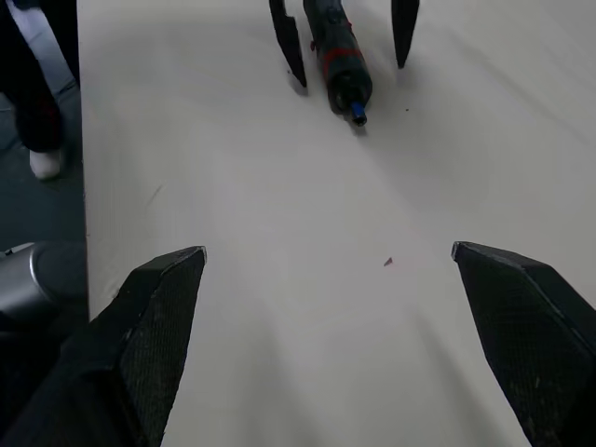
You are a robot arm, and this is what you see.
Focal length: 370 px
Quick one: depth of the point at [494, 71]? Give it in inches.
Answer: 11.8 inches
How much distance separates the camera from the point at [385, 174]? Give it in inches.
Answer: 9.5 inches
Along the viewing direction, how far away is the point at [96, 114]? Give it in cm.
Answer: 27.3 centimetres
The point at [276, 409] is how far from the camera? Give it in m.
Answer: 0.153 metres
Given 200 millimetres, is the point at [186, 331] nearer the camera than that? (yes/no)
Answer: Yes
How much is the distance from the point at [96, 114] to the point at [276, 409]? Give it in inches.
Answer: 9.7 inches
